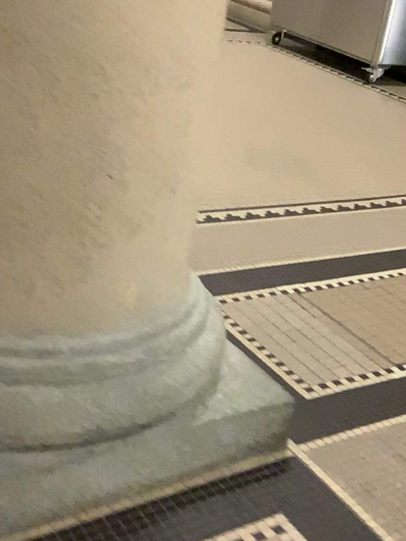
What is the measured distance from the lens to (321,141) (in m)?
3.67

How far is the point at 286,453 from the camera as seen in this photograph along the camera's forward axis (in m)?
1.55

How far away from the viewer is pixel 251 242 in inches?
98.2

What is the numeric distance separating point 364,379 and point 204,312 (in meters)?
0.49

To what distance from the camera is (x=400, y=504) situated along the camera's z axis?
146 centimetres

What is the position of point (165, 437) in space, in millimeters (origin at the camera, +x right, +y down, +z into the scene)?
(-63, 281, 1397)

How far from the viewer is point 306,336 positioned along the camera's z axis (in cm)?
199

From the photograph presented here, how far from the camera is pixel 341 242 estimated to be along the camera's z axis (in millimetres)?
2603

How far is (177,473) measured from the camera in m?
1.42

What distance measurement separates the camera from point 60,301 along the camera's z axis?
1286 millimetres

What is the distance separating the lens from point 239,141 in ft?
11.4

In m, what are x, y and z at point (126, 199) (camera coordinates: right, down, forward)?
(-0.11, -0.11, 1.26)

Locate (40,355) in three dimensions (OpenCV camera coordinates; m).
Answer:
(-0.25, 0.13, 1.29)

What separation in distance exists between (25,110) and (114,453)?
1.83 feet
